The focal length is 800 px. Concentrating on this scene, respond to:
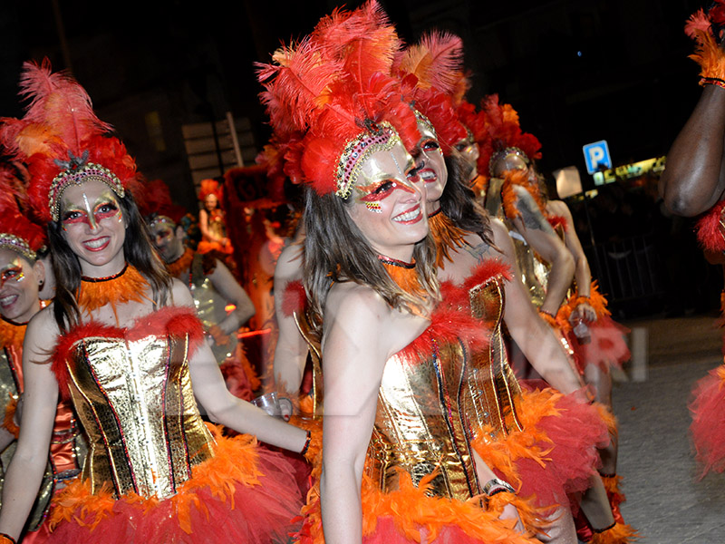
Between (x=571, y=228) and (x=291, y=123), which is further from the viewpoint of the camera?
(x=571, y=228)

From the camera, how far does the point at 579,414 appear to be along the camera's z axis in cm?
260

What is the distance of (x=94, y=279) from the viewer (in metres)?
2.94

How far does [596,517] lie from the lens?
361 centimetres

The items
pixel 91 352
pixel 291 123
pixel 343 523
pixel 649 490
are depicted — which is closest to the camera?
pixel 343 523

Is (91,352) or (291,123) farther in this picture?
(91,352)

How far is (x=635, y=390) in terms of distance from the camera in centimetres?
615

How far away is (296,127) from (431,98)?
89 cm

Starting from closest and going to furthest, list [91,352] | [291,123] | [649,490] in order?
[291,123]
[91,352]
[649,490]

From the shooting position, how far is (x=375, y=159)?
199cm

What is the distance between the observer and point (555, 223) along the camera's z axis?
4.75 metres

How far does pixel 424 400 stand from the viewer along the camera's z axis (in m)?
2.10

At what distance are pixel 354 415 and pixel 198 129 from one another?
16.5 ft

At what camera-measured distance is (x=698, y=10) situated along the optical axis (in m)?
2.75

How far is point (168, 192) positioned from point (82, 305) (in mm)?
2934

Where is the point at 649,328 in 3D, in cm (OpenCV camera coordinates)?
(182, 36, 508)

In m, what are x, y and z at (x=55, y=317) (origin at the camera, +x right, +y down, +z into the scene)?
(-1.08, 0.16, 2.84)

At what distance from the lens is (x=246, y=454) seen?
2.97m

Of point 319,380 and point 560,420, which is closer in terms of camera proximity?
point 560,420

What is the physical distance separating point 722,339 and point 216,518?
1.99 m

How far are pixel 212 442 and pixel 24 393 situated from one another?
0.67m

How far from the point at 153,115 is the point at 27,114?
3.27 meters

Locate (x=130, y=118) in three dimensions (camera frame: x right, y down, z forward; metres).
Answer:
(-1.70, -1.13, 5.93)
